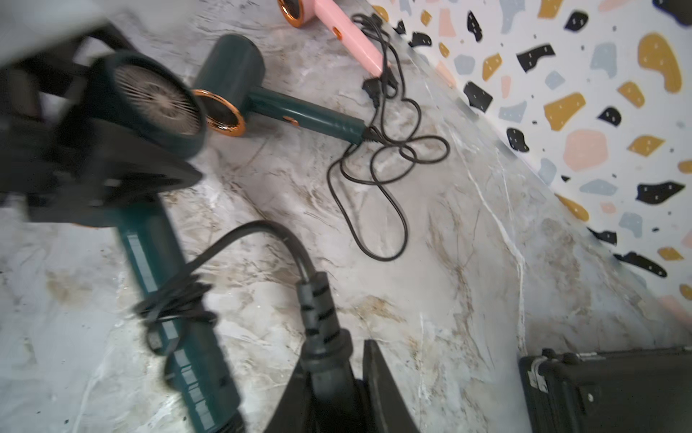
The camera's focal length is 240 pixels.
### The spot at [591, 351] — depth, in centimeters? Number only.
32.2

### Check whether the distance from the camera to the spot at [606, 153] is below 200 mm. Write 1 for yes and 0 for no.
0

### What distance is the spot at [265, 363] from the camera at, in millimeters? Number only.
275

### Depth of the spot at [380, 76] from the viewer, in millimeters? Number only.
404

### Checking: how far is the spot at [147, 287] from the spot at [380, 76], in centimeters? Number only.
40.5

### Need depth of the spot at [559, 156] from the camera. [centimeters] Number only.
38.7

